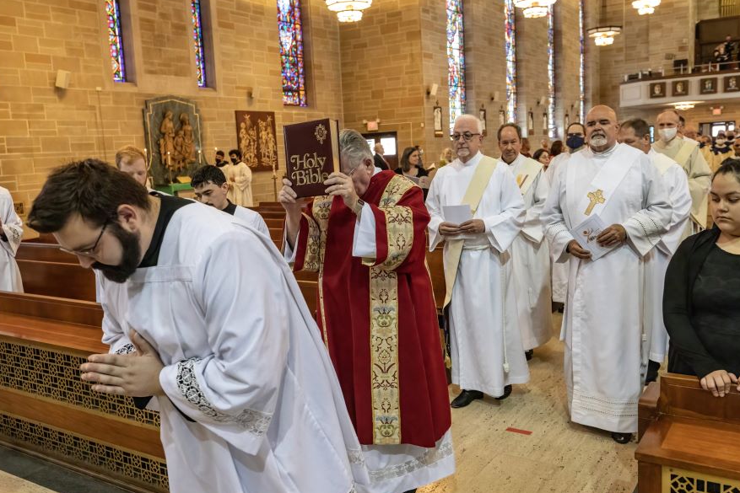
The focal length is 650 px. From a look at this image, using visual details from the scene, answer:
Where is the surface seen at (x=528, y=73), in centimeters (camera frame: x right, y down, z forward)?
(491, -535, 1993)

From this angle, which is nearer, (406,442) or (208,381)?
(208,381)

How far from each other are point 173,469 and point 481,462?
7.04 ft

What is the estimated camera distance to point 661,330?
13.8ft

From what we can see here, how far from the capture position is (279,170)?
44.1ft

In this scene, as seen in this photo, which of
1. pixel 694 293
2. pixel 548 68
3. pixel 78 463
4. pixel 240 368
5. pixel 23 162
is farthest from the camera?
pixel 548 68

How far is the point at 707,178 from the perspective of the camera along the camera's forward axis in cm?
626

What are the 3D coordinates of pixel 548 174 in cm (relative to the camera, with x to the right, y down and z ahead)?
(168, -68, 610)

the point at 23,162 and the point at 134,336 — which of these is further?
the point at 23,162

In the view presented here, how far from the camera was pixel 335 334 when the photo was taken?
2.92 meters

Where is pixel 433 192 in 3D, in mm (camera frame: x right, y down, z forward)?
(449, -383, 4575)

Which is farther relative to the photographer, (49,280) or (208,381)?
(49,280)

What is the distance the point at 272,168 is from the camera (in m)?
13.3

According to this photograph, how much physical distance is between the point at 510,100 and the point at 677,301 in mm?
17959

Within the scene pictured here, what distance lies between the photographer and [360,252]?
2.61m

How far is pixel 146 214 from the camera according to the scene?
1.64 metres

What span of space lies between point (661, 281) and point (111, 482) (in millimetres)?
3591

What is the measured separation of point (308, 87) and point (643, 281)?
38.2 feet

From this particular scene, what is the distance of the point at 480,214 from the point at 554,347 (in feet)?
6.44

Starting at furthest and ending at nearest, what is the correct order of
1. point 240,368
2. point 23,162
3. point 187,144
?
point 187,144 → point 23,162 → point 240,368

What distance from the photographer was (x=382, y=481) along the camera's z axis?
9.50 feet

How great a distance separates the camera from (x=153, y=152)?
35.9 ft

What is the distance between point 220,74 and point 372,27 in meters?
4.23
